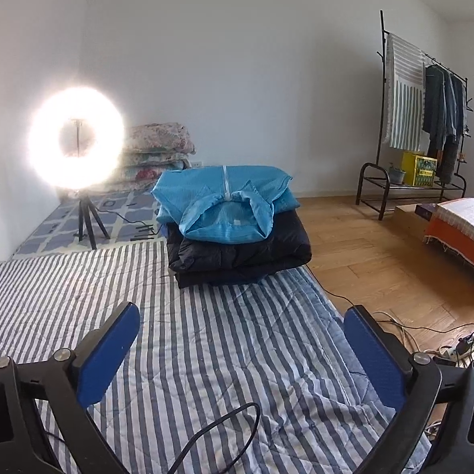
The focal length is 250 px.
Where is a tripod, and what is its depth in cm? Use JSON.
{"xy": [77, 141], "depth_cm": 60.0}
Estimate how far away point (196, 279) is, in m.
0.467
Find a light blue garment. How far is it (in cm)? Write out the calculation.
Location: (226, 201)
Edges: (160, 206), (298, 203)
Size in pixels = sqrt((298 - 160)**2 + (206 - 203)**2) = 138 px
Real size ~ 31.6 cm
Depth = focal length * real size / size in pixels = 250 * 31.6 / 138 = 57.2 cm
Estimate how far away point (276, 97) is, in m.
1.718
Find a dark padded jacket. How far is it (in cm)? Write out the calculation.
Location: (238, 254)
Edges: (168, 258), (309, 241)
Size in pixels = sqrt((309 - 168)**2 + (258 - 241)**2) = 142 px
Real size ~ 28.1 cm
Depth = focal length * real size / size in pixels = 250 * 28.1 / 142 = 49.5 cm
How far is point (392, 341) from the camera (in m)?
0.075
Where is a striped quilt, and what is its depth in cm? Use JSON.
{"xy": [218, 346], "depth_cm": 38.9}
